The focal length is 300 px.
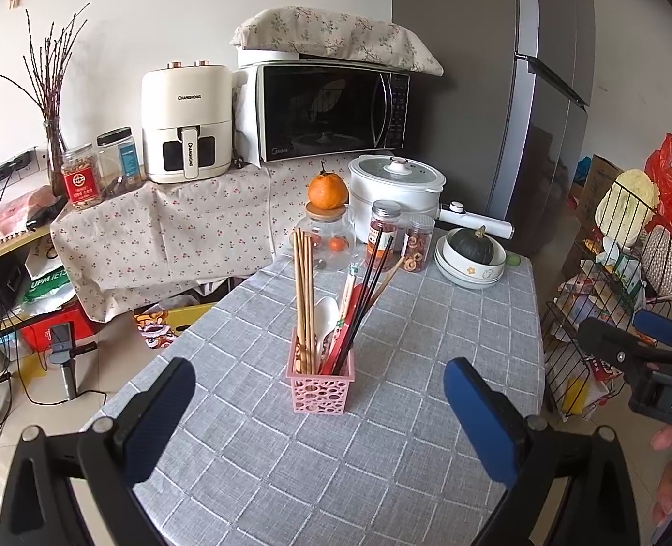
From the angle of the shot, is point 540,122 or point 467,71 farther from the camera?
point 467,71

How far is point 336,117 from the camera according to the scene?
0.694m

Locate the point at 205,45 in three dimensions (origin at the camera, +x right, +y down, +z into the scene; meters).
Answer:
(-0.380, -0.694, 0.638)

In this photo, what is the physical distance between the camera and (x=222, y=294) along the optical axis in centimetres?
84.1

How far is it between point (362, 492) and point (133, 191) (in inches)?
29.53

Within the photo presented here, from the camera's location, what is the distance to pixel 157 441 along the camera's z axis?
0.231ft

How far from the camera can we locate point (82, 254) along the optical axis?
0.529 m

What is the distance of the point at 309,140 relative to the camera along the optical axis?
69.5 cm

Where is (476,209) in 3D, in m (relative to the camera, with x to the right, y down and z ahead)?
(0.461, -0.207, 0.881)

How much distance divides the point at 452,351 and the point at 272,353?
11.91 inches

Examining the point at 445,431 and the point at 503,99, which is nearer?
the point at 445,431

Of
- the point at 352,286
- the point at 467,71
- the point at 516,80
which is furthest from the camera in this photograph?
the point at 467,71

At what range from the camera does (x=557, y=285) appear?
1092mm

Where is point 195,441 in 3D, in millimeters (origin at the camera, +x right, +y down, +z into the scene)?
(-183, 223, 314)

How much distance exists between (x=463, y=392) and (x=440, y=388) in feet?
1.201

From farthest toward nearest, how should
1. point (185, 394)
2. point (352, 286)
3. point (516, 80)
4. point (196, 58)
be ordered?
point (196, 58), point (516, 80), point (352, 286), point (185, 394)

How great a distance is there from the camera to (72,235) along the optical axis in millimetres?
492

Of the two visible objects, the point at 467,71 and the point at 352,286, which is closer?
the point at 352,286

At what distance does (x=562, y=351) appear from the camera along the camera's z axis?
0.582 meters

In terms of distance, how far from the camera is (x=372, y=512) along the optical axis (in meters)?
0.265

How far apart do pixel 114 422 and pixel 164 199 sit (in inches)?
26.65

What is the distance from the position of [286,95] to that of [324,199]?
283 millimetres

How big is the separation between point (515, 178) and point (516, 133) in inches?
5.28
